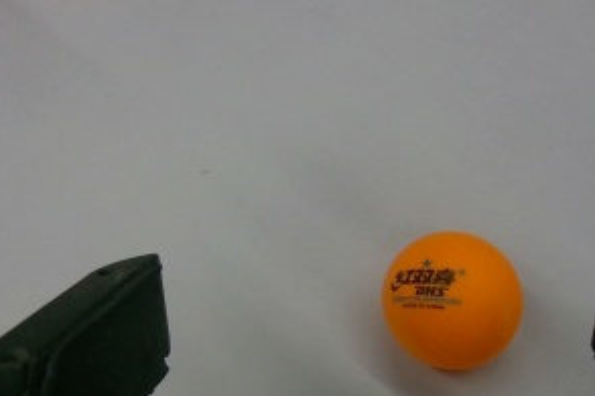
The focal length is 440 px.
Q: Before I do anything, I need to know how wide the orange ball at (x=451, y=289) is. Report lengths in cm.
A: 3.7 centimeters
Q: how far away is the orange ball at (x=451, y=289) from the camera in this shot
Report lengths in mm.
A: 111 millimeters
